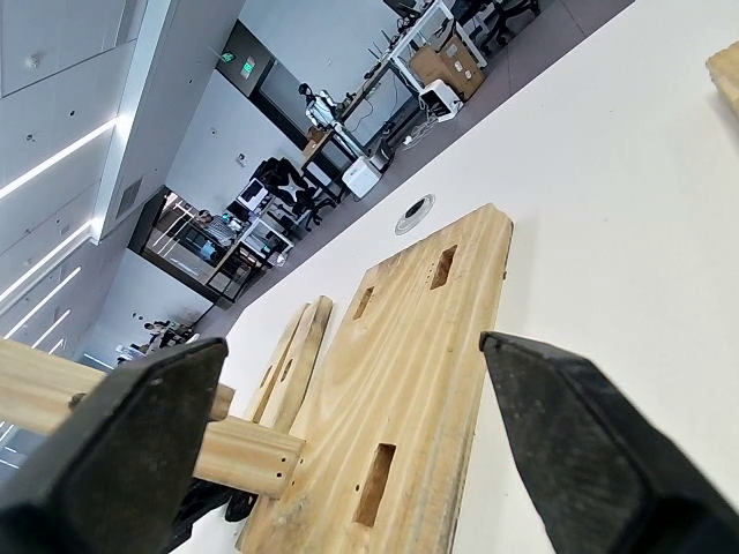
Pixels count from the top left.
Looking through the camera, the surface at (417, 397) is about 7 inches away.
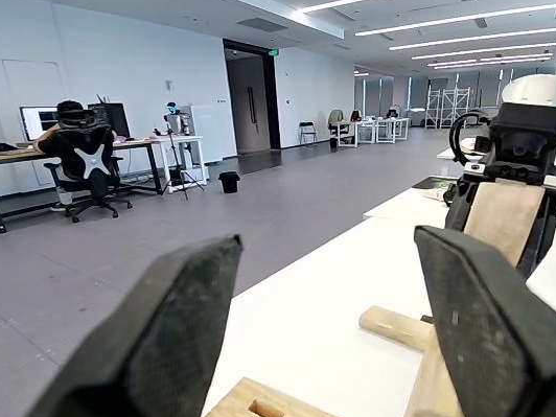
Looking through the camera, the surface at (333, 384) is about 13 inches away.
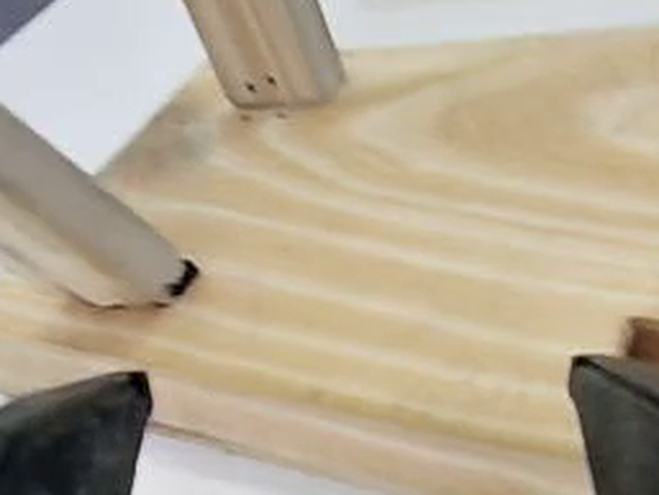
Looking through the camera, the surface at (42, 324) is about 8 inches away.
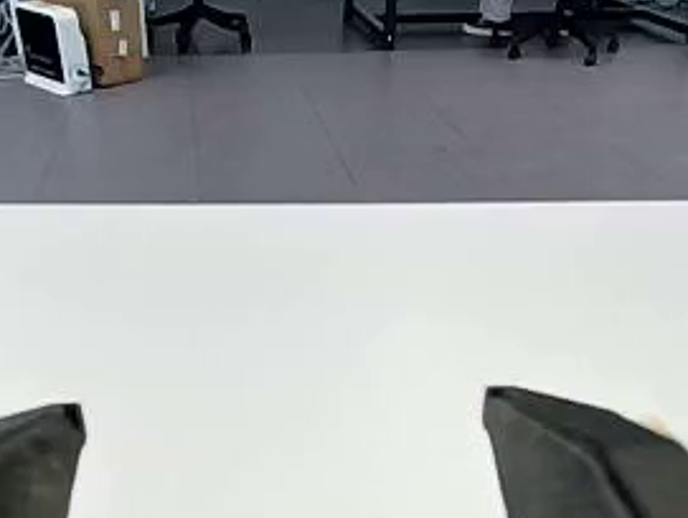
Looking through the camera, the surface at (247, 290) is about 16 inches away.
